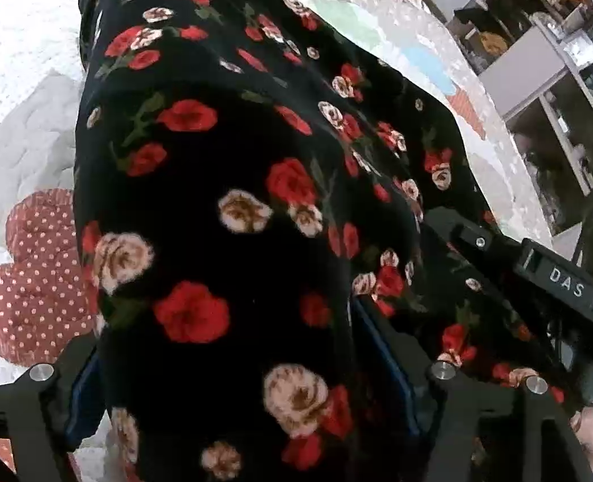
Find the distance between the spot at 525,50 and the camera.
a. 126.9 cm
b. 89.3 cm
a
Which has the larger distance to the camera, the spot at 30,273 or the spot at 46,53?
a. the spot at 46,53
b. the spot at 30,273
a
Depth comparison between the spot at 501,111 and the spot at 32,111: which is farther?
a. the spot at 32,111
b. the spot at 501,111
b
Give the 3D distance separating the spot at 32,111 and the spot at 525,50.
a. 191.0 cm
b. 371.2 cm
a
